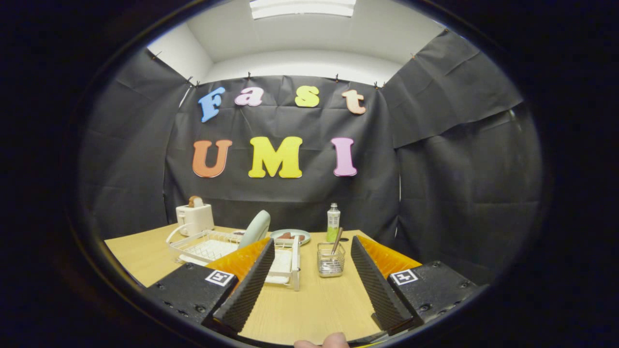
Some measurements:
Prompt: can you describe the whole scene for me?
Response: a gripper with two black and orange jaws is reaching over a light wooden table that has some kitchen things on it. black curtains hang around the table, with big colourful letters on the back one. there's a bright ceiling light above and a bit of someone's hand at the bottom.

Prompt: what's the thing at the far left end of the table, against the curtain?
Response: a white toaster with bread in it

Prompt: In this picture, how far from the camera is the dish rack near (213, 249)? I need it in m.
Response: Roughly 0.440 m

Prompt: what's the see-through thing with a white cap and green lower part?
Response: a bottle

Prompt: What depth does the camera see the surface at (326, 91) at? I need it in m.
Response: Roughly 1.099 m

